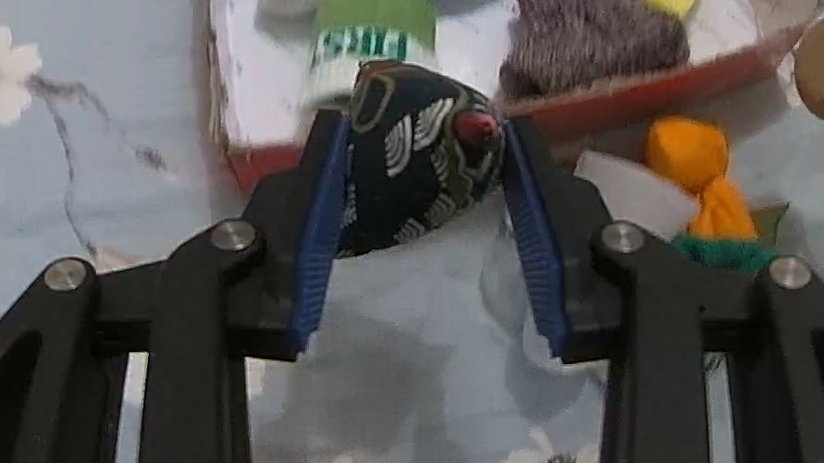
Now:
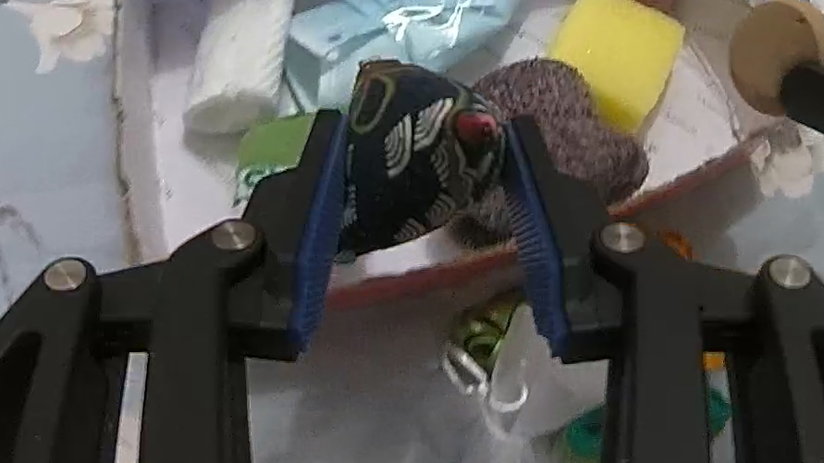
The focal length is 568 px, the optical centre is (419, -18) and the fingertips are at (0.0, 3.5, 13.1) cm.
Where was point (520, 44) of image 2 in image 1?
out of view
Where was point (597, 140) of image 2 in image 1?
[647, 14]
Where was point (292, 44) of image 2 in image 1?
out of view
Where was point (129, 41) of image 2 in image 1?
out of view
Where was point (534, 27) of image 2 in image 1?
out of view
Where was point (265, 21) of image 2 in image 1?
out of view
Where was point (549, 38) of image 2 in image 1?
out of view
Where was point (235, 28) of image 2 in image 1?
out of view
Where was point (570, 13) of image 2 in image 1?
out of view
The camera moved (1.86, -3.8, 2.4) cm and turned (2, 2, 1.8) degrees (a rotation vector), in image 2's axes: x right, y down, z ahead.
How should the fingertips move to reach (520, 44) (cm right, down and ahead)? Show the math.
Same point in image 1: out of view, so can't triangulate
Depth by eye ≈ 27.6 cm
Right of the camera = (x − centre x) × depth / focal length = (520 − 419) × 27.6 / 568 = 4.9 cm
Down from the camera = (y − centre y) × depth / focal length = (44 − (-18)) × 27.6 / 568 = 3.0 cm
From the fingertips = (right, down, depth) − fingertips = (4.9, 3.0, 27.6) − (0.0, 3.5, 13.1) = (4.9, -0.5, 14.5) cm
Between the fingers? no
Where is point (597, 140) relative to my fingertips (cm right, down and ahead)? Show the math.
Same point in image 1: (647, 14)
Lens distortion: too large to triangulate
Depth by eye ≈ 18.5 cm
Right of the camera ≈ 6.2 cm
Down from the camera ≈ 5.5 cm
From the fingertips = (right, down, depth) − fingertips = (6.2, 5.5, 18.5) − (0.0, 3.5, 13.1) = (6.2, 2.0, 5.4) cm
Between the fingers? no
